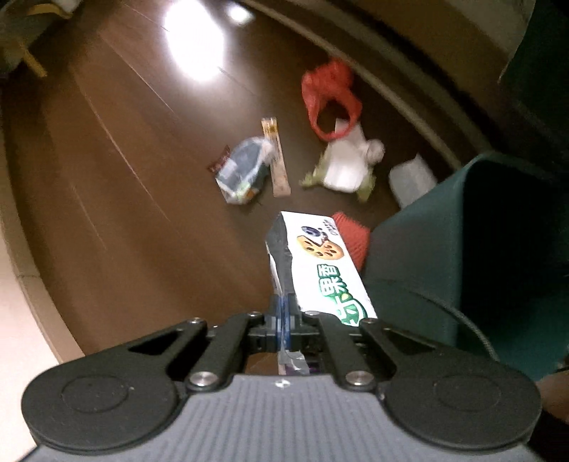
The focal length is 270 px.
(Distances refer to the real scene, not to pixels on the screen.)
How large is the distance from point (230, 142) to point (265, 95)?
0.124 metres

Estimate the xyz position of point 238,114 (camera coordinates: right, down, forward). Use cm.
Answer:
(-10.2, -24.3, 46.3)

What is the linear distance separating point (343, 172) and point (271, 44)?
0.348 meters

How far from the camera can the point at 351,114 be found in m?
0.472

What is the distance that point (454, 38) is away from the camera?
273mm

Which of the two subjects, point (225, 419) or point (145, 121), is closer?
point (225, 419)

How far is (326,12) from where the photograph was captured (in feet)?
1.387

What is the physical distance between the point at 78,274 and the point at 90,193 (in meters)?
0.163

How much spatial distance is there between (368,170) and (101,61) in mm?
738

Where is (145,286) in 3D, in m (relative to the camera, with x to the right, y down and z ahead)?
(-0.257, 0.077, 0.417)

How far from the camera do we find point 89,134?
0.433 meters

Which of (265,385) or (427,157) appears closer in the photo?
(265,385)

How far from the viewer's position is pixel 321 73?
47.2 centimetres

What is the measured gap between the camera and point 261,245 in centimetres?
44.3

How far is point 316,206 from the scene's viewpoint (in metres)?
0.460

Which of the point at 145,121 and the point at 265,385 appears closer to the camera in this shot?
the point at 265,385

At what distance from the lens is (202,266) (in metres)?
0.431

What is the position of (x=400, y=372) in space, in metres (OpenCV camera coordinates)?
(0.029, 0.035, 0.062)

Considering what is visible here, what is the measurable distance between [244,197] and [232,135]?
0.424ft

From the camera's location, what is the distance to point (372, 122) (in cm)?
48.7

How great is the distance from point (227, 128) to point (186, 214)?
176 millimetres
